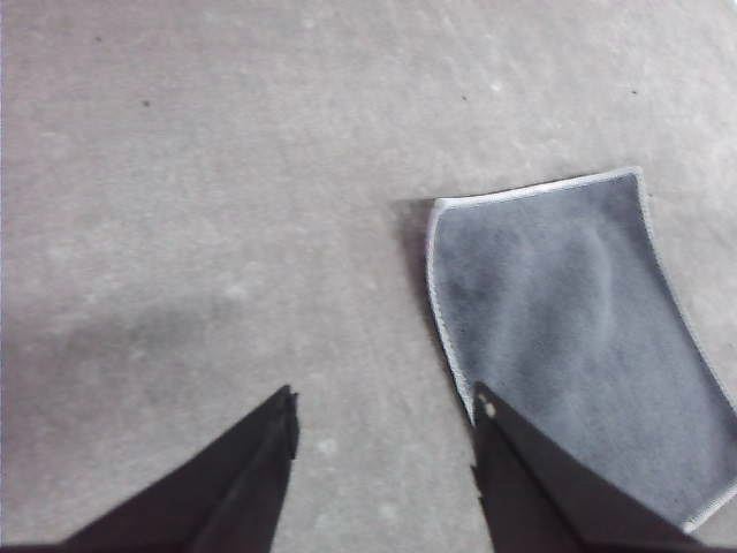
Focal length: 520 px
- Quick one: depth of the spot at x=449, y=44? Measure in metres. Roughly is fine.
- 0.42 metres
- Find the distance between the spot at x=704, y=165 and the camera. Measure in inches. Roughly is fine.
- 21 inches
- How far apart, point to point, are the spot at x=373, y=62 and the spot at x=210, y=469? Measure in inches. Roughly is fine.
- 13 inches
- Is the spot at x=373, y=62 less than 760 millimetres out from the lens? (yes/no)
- yes
